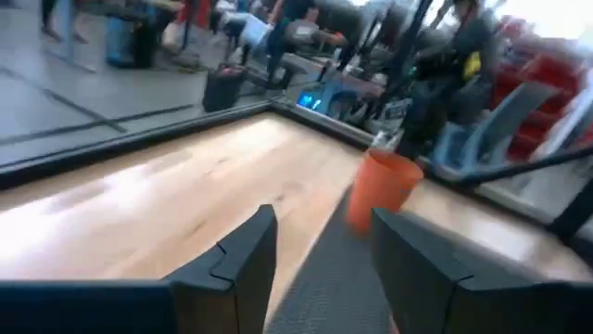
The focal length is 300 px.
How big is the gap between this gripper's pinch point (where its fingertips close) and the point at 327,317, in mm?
206

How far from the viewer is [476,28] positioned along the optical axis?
0.518 m

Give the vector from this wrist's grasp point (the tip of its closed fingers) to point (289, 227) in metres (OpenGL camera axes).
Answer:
(-0.021, -0.054, -0.270)

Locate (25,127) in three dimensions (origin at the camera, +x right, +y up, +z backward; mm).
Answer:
(-1732, 267, -1883)

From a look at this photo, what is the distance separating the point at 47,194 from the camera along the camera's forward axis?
0.989 feet

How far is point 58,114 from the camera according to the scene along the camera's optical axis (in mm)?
2136

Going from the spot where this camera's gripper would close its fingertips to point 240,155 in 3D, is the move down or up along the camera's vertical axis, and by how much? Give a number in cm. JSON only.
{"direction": "up", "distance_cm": 4.4}

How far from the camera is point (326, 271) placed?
0.330 meters

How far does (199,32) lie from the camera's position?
4.760 meters

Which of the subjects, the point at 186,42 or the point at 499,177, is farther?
the point at 186,42

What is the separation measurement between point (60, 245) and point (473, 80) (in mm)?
605

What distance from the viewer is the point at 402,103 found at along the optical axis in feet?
1.841

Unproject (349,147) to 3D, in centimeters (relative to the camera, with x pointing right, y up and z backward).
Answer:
(12.7, 5.6, -74.2)

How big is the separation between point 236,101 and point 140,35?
1519 millimetres

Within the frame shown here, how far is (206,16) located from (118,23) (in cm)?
163.8

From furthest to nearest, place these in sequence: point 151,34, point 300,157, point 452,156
point 151,34
point 452,156
point 300,157

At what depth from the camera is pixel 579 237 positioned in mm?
630

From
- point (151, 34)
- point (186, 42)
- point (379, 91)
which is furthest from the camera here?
point (186, 42)

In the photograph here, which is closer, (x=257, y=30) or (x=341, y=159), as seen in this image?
(x=341, y=159)

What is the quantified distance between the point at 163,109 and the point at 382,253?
299.4 cm

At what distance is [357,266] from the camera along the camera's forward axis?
0.352 meters

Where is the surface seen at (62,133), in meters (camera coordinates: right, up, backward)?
(-1.568, 0.243, -1.973)

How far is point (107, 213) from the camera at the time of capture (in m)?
0.304

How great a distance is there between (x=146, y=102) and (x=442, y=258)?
314.6cm

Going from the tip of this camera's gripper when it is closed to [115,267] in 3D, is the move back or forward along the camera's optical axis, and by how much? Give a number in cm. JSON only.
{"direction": "forward", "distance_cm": 14.6}

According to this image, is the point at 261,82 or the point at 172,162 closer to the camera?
the point at 172,162

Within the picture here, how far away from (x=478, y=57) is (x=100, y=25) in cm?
482.5
